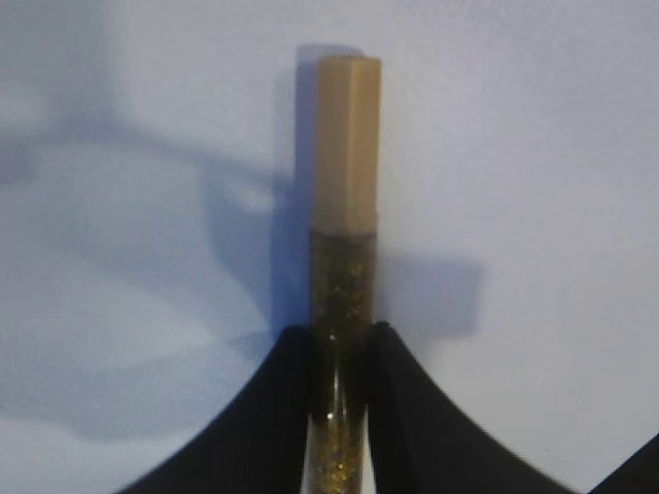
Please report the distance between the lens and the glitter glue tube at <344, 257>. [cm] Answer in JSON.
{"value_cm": 10.2}
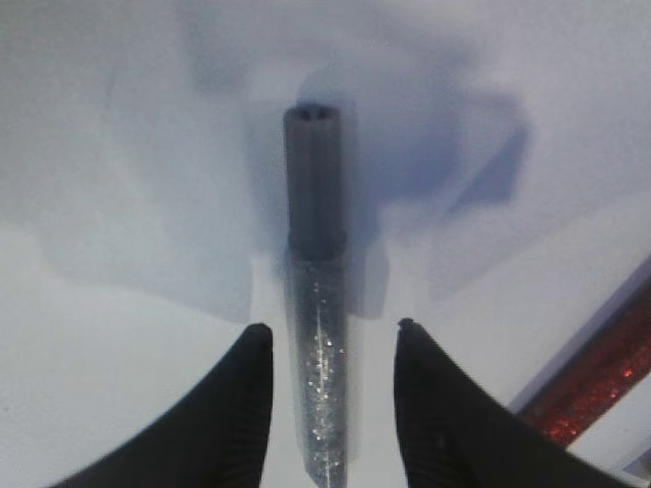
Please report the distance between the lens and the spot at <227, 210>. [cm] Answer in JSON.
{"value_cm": 12.3}
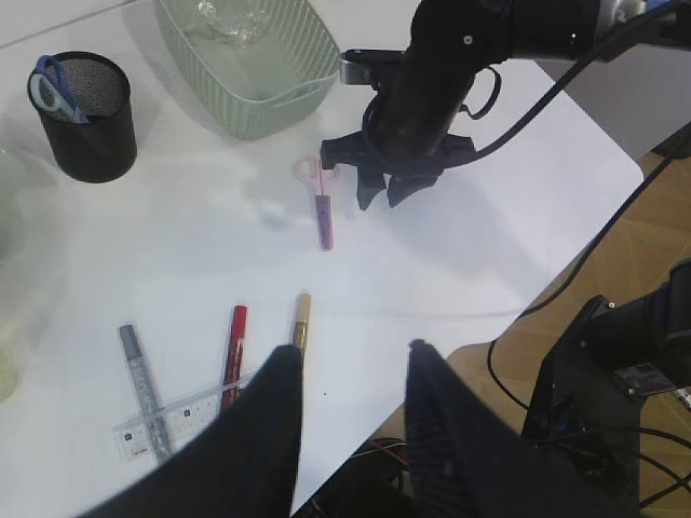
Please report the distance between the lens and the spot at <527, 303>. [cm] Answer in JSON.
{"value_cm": 64.1}
